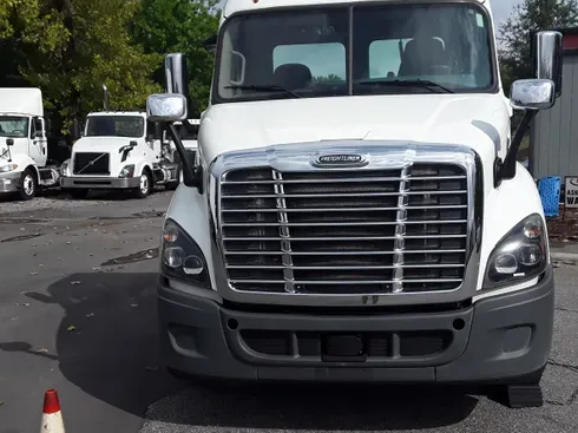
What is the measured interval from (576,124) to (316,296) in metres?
12.1

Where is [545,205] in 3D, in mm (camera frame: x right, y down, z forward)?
(4450, -183, 12477)

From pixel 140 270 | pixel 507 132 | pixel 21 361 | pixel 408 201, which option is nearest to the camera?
pixel 408 201

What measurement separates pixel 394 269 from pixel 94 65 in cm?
2322

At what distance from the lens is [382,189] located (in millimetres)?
3711

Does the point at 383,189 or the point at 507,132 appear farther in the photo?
the point at 507,132

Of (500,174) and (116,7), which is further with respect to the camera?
(116,7)

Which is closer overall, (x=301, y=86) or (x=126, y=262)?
(x=301, y=86)

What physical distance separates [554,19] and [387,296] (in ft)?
206

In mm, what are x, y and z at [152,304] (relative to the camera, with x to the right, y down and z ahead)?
(-1364, 885, 7385)

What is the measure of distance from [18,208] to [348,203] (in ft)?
53.4

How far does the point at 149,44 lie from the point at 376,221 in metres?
45.3

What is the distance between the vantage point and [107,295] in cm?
787

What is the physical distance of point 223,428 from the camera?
4.24 meters

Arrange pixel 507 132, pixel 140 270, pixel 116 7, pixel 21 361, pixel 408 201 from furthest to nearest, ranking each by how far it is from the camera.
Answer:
pixel 116 7 → pixel 140 270 → pixel 21 361 → pixel 507 132 → pixel 408 201

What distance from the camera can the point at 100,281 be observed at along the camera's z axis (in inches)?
340

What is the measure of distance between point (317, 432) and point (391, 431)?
41 centimetres

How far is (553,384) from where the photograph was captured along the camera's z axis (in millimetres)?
4885

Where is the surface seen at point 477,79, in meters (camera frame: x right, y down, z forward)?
(1.27, -0.92, 4.83)

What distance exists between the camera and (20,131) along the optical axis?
2077cm

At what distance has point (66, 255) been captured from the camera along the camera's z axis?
10.6 m

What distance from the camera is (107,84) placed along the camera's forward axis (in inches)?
985

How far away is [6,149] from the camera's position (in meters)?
19.7
